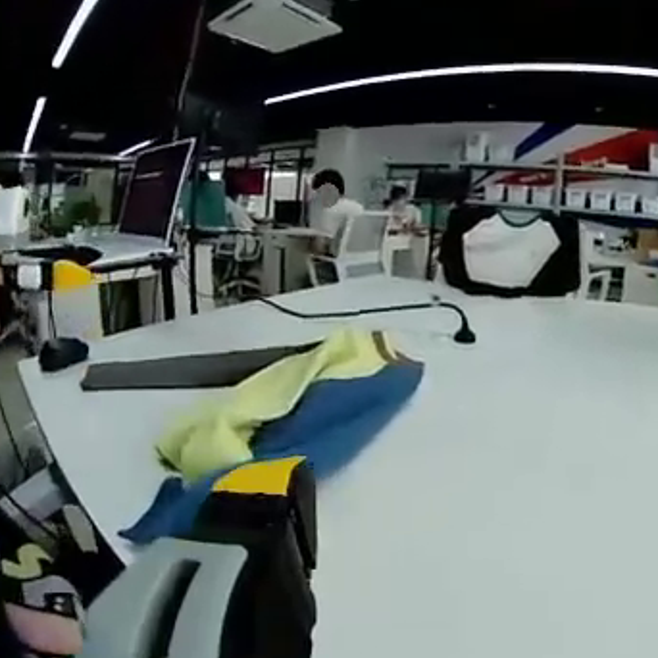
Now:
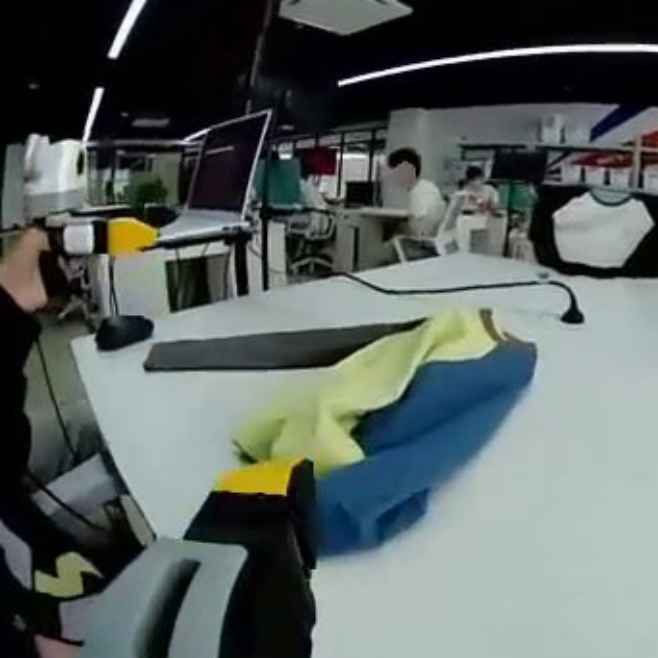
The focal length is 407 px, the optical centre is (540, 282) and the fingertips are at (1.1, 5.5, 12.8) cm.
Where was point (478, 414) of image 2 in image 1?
[350, 428]
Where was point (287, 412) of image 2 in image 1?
[195, 422]
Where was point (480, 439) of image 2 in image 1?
[351, 451]
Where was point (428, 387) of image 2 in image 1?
[314, 403]
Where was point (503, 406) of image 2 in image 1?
[379, 421]
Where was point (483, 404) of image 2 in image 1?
[358, 419]
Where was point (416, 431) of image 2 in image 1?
[300, 440]
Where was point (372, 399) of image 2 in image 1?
[266, 412]
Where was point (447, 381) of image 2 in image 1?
[331, 397]
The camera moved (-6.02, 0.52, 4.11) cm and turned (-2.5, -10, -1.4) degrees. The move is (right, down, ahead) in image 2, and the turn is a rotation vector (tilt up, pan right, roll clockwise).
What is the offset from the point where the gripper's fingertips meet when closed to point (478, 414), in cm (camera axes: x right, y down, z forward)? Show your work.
Same point in image 1: (350, 428)
Lens distortion: too large to triangulate
Estimated depth ≈ 31.0 cm
Right of the camera ≈ -5.0 cm
Down from the camera ≈ 10.5 cm
From the fingertips = (right, down, depth) - fingertips = (-5.0, 10.5, 31.0) - (1.1, 5.5, 12.8) = (-6.1, 5.0, 18.2) cm
If I closed now, would that point be between the fingertips? no
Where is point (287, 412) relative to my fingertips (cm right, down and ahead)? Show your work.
Same point in image 1: (195, 422)
Lens distortion: too large to triangulate
Estimated depth ≈ 25.2 cm
Right of the camera ≈ -19.1 cm
Down from the camera ≈ 9.8 cm
From the fingertips = (right, down, depth) - fingertips = (-19.1, 9.8, 25.2) - (1.1, 5.5, 12.8) = (-20.2, 4.3, 12.4) cm
If I closed now, would that point be between the fingertips? no
